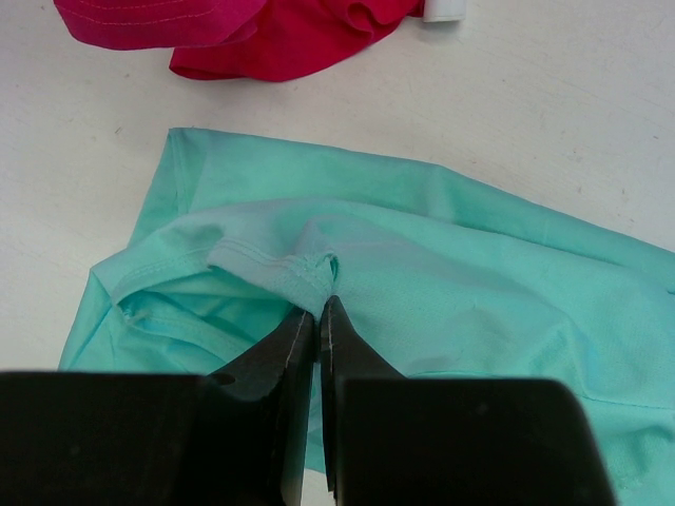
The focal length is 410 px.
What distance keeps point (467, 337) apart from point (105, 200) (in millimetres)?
273

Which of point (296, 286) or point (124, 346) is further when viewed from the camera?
point (124, 346)

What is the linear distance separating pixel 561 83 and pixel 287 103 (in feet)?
0.67

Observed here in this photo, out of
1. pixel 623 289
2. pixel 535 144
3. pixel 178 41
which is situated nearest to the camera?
pixel 178 41

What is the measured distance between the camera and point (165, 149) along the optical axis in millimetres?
305

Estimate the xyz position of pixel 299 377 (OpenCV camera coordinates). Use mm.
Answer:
(-8, 26, 89)

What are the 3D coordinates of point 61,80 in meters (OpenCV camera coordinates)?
(-0.216, -0.139, 0.319)

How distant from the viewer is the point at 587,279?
26.0 centimetres

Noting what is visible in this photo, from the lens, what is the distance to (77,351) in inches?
10.29

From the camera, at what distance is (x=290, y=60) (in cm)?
30.3

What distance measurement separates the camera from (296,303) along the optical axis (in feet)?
0.44

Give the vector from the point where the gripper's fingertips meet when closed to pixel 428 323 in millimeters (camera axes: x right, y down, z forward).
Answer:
(61, 22, 98)

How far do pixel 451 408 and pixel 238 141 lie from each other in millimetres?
294

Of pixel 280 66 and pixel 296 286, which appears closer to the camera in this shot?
pixel 296 286

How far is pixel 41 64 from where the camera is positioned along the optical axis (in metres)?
0.32

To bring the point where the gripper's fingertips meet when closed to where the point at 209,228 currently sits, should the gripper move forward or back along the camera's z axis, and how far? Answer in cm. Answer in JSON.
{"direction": "forward", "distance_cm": 8.9}

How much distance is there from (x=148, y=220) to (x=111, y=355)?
0.10 m

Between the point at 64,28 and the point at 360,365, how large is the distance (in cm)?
38.5

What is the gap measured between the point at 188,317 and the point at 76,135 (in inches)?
6.90

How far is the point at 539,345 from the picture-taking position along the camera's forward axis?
255mm

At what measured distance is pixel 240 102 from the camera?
310 millimetres

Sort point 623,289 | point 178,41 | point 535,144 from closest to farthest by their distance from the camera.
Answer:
1. point 178,41
2. point 623,289
3. point 535,144

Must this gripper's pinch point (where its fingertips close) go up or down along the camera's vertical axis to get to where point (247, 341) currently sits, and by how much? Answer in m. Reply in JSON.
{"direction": "down", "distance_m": 0.036}

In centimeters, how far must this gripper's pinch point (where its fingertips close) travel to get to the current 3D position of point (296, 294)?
1.2

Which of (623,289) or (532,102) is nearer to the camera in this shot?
(623,289)

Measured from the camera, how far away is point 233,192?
0.950ft

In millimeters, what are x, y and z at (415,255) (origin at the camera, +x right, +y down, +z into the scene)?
(48, -2, 259)
